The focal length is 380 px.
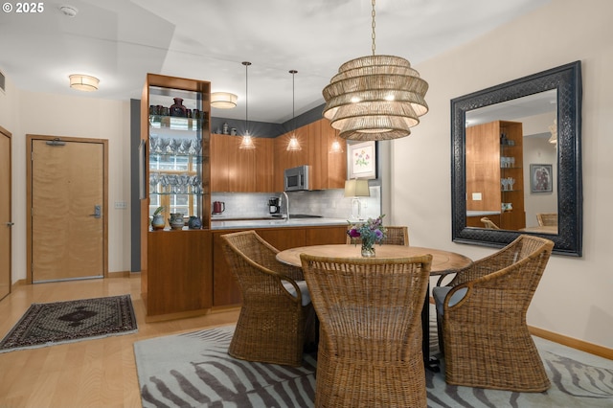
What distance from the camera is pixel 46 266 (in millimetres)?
5355

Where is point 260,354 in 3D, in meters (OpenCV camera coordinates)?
(-0.32, 1.04, 2.60)

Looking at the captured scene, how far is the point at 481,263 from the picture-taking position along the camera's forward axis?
8.84ft

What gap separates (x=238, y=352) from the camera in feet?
8.76

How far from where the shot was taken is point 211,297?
377 centimetres

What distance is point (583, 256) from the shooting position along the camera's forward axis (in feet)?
9.19

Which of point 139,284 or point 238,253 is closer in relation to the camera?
point 238,253

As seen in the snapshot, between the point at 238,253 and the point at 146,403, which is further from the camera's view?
the point at 238,253

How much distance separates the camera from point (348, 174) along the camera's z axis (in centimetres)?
516

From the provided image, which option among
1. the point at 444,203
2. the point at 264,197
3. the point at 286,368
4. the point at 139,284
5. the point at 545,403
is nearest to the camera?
the point at 545,403

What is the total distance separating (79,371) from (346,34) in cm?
344

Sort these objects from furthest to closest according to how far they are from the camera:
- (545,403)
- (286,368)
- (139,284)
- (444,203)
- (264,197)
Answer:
(264,197) → (139,284) → (444,203) → (286,368) → (545,403)

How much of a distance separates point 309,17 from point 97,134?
3.98m

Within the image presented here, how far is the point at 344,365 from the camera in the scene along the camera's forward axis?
1.78m

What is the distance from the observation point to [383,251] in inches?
110

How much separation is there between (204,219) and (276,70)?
1.95m

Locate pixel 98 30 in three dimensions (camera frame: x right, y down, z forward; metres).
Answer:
(-1.87, -1.56, 3.38)

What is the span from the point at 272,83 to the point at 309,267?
375 cm

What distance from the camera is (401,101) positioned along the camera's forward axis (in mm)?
2119

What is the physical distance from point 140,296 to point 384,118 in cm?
367

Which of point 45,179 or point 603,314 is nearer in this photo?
point 603,314

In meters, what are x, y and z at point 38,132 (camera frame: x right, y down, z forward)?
(-3.75, -1.00, 5.28)

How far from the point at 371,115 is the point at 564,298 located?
7.26 ft
